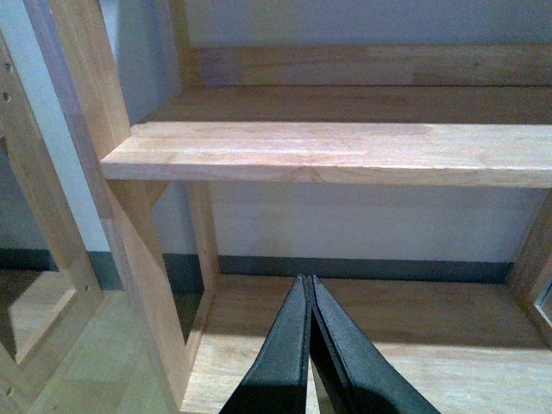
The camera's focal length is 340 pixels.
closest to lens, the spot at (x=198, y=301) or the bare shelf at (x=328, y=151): The bare shelf at (x=328, y=151).
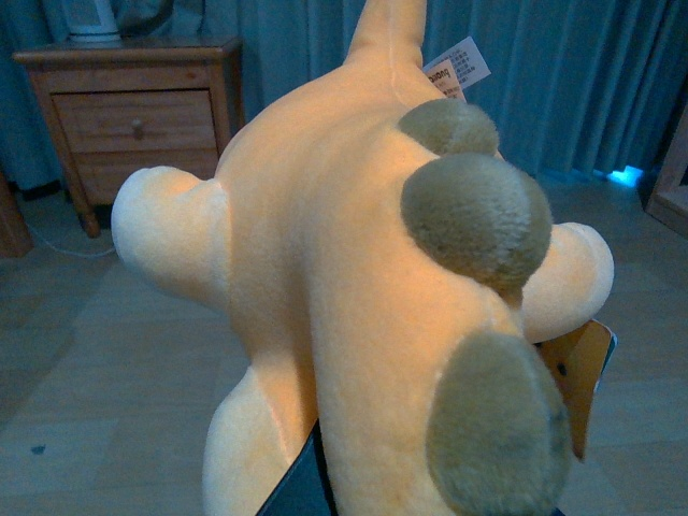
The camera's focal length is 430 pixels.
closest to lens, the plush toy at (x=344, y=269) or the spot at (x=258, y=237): The plush toy at (x=344, y=269).
